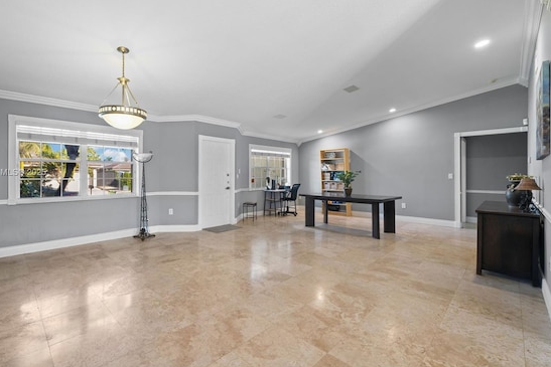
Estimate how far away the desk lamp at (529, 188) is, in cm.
289.5
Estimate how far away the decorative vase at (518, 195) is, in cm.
338.5
